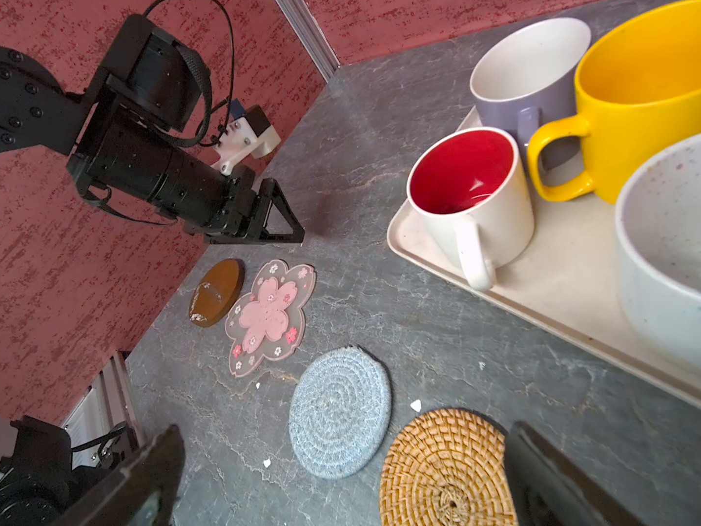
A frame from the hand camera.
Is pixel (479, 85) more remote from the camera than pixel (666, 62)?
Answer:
Yes.
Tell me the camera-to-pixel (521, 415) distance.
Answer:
22.9 centimeters.
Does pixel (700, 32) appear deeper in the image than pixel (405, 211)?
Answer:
No.
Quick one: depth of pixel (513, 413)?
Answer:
23.2 centimeters.
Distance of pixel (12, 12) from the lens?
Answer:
43.1 centimeters.
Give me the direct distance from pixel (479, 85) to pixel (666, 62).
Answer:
12.2 centimeters.
